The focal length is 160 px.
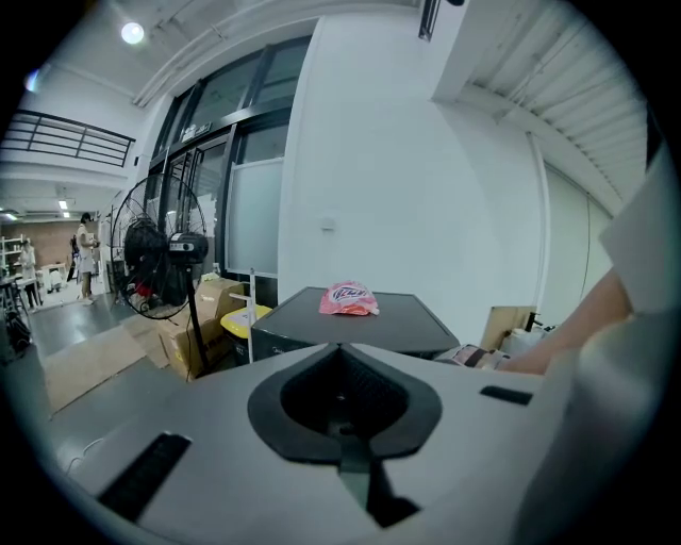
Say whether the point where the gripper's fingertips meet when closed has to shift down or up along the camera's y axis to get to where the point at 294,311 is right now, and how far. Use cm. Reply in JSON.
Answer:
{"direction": "down", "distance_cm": 10.1}

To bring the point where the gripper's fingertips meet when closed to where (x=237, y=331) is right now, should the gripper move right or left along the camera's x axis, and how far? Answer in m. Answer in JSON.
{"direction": "left", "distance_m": 0.660}

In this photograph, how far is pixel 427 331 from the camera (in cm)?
41.9

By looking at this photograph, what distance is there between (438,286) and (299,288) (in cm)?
102.4

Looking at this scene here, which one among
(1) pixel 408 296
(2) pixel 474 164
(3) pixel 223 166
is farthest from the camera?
(3) pixel 223 166

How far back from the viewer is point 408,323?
0.482 m

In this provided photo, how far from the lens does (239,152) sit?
58.44 inches

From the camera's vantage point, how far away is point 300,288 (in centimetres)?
118.1

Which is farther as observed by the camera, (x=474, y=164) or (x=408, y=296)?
(x=474, y=164)

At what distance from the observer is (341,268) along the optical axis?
3.687 feet

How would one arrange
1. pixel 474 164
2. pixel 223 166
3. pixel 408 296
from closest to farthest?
pixel 408 296 → pixel 474 164 → pixel 223 166

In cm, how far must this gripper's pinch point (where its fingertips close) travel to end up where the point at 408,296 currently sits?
75.6

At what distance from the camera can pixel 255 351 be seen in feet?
1.397

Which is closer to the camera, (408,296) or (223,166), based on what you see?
(408,296)

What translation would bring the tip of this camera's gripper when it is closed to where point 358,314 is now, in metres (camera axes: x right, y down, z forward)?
(0.057, 0.107, 0.438)

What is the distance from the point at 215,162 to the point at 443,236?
257.5cm

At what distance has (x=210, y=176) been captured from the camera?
1515mm

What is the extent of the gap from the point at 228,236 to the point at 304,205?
1124mm

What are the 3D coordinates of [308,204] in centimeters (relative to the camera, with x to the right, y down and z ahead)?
(-22.7, -46.1, 109.7)

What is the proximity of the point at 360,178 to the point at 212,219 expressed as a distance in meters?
1.734

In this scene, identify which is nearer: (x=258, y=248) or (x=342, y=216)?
(x=342, y=216)

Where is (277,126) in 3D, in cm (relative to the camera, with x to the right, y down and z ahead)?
(-70.9, -162.7, 139.5)

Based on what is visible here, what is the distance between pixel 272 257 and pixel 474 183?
6.097ft

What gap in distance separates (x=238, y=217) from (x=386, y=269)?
1608 millimetres

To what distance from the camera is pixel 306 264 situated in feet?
3.794

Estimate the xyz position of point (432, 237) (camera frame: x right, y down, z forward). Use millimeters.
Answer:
(639, -214, 1003)

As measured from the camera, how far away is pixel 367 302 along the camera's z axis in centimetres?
58.4
